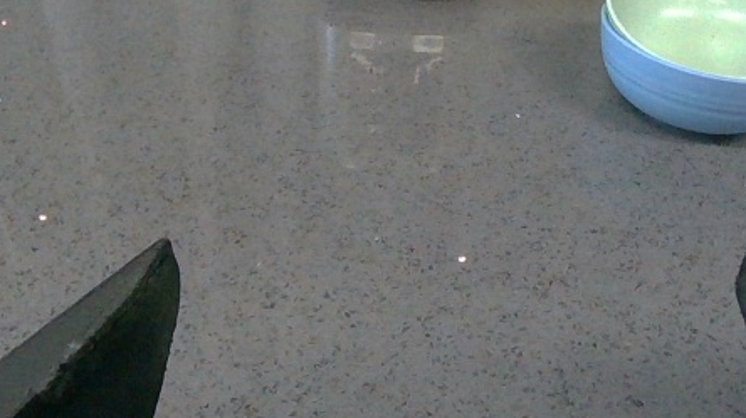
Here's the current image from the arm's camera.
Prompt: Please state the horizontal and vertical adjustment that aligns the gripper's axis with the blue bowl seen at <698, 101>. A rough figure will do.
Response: 168 millimetres to the right and 110 millimetres down

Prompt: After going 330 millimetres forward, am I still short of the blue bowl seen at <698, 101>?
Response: no

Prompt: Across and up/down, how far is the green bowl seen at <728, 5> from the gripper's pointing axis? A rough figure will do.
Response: 219 millimetres to the right and 85 millimetres down

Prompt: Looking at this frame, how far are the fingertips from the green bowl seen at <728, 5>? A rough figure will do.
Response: 421 millimetres

